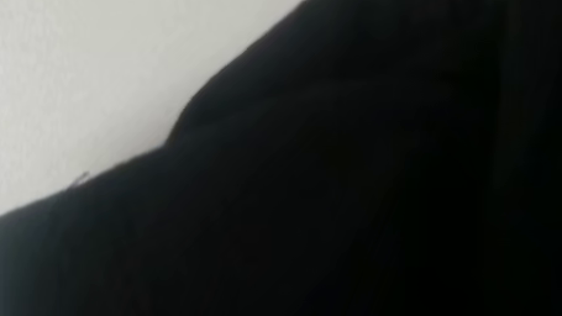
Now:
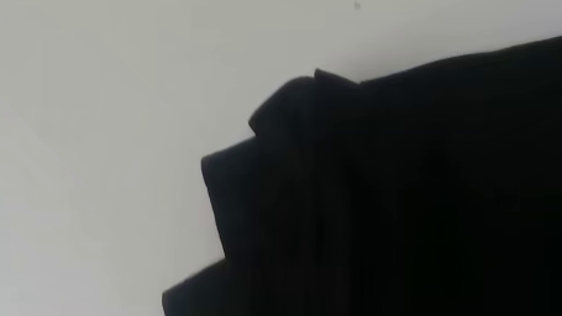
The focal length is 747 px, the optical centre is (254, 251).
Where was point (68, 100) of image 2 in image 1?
out of view
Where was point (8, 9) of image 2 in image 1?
out of view
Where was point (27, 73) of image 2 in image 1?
out of view
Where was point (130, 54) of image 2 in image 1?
out of view
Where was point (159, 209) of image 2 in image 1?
out of view
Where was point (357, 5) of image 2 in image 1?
out of view
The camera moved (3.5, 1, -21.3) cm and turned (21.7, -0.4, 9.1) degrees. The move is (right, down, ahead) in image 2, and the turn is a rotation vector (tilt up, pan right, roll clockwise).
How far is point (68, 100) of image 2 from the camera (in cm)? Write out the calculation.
Same point in image 1: out of view, so can't triangulate
Depth ~ 33.6 cm
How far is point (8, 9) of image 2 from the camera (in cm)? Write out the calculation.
Same point in image 1: out of view, so can't triangulate
Depth ~ 33.6 cm
